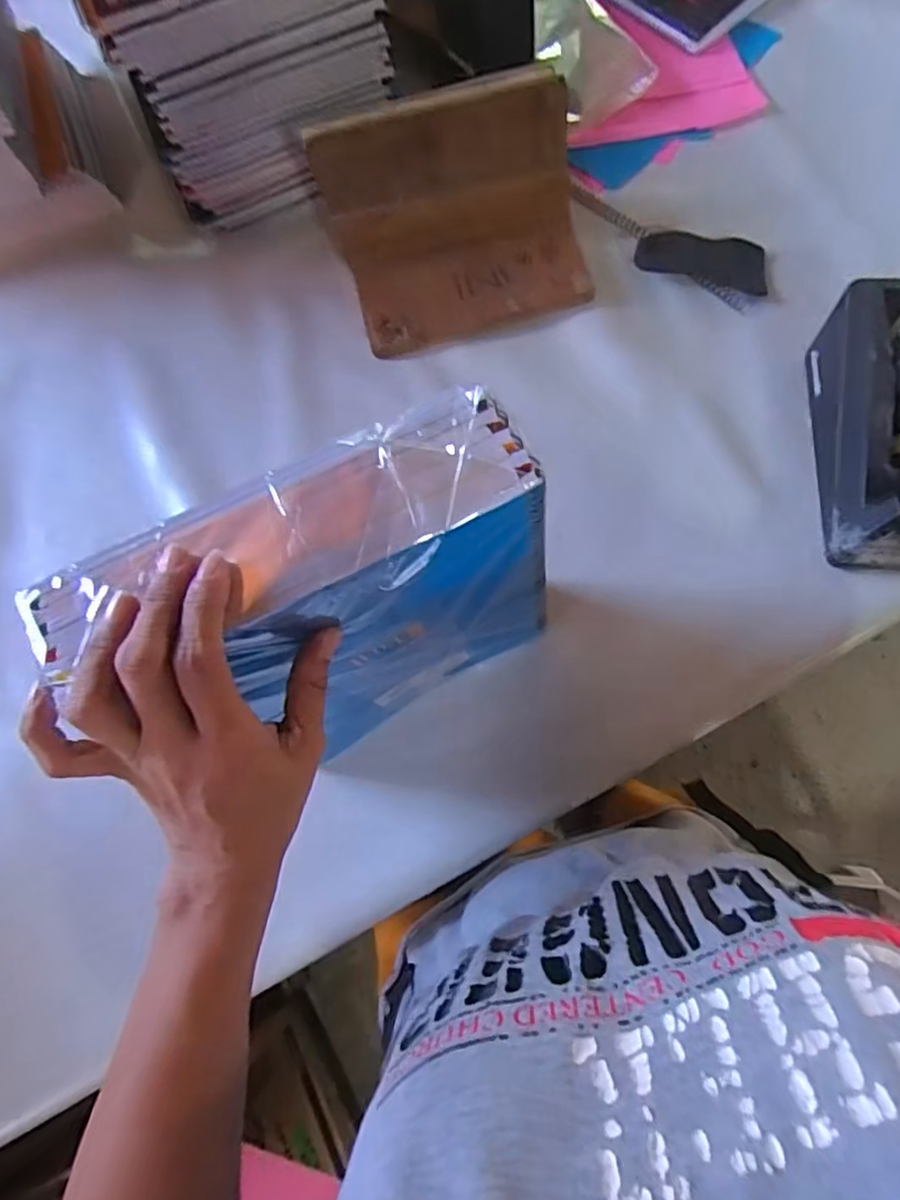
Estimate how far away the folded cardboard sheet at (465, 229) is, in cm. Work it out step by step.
Edges: (333, 247), (570, 179)
Real size ≈ 20.2 cm
Size in pixels = √((570 − 333)² + (247 − 179)²) = 247 px
Focal length ≈ 630 px
Depth = focal length × real size / size in pixels = 630 × 20.2 / 247 = 51.5 cm
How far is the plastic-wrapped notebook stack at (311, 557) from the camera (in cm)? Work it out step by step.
Edges: (43, 687), (540, 463)
Real size ≈ 31.1 cm
Size in pixels = √((540 − 43)² + (687 − 463)²) = 545 px
Depth = focal length × real size / size in pixels = 630 × 31.1 / 545 = 36.0 cm
